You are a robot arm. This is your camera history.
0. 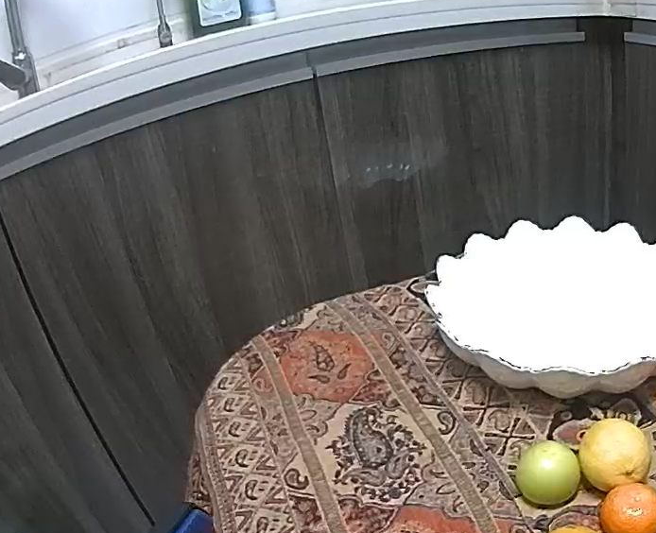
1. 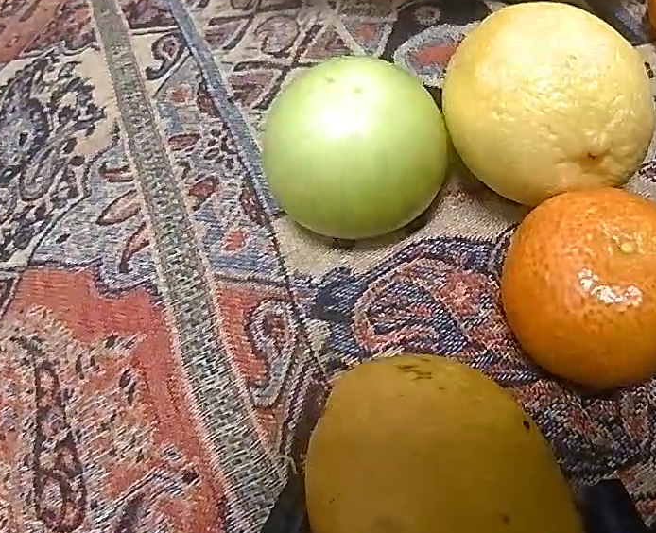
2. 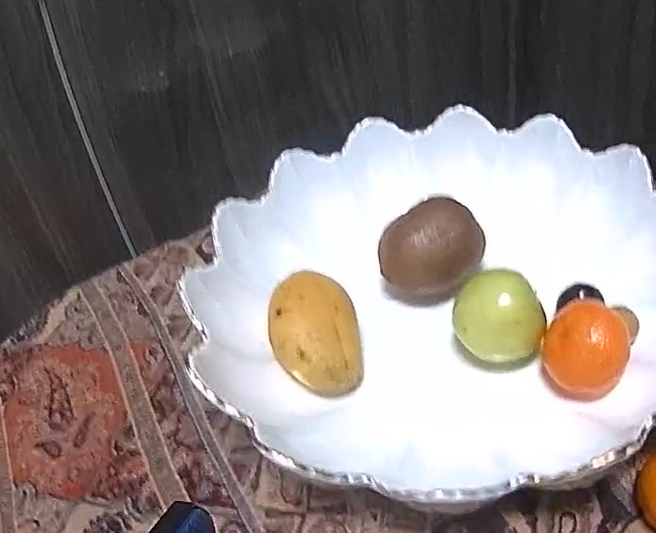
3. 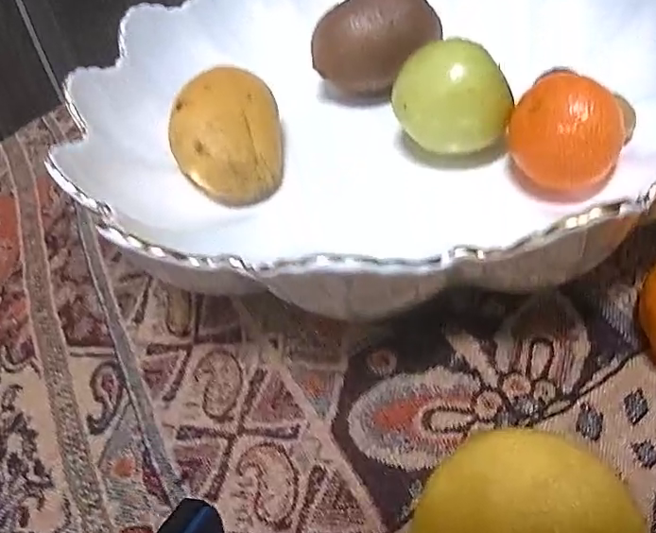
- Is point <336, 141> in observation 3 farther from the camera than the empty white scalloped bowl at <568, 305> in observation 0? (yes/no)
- No
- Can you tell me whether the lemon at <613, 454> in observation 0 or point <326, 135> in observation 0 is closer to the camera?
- The lemon at <613, 454> in observation 0
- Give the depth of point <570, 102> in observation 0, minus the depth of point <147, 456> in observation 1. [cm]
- 63.8 cm
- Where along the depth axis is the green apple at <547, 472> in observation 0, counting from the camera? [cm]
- 36.9 cm
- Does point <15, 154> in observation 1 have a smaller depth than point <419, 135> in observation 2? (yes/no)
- Yes
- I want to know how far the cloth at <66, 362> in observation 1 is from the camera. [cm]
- 15.6 cm
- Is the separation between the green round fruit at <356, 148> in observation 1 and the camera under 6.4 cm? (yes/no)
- No
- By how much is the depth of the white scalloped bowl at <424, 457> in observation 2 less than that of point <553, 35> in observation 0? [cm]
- 46.1 cm
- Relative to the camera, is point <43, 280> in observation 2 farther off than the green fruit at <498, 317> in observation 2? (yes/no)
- Yes
